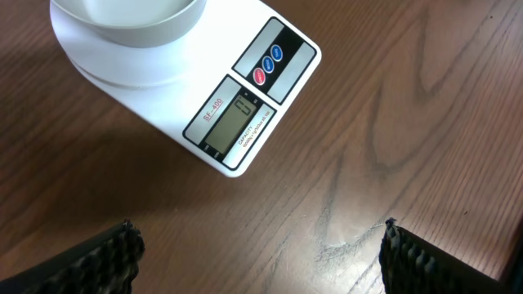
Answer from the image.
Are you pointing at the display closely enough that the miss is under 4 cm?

yes

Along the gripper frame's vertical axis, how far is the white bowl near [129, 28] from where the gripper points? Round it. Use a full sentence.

The up/down move of the end effector in its own frame that lines it up with the white bowl near [129, 28] is 7 cm up.

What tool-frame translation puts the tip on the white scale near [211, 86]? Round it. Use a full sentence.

In the tool frame, the white scale is offset from the fingertips by 5 cm left, 2 cm up and 16 cm forward.

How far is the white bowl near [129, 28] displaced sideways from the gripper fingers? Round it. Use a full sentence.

To be in line with the white bowl, the fingertips should slide 9 cm left.

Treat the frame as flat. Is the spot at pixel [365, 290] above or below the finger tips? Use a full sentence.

In the frame, the spot at pixel [365, 290] is below the finger tips.

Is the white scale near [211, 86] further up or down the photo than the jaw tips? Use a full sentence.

In the photo, the white scale near [211, 86] appears further up.

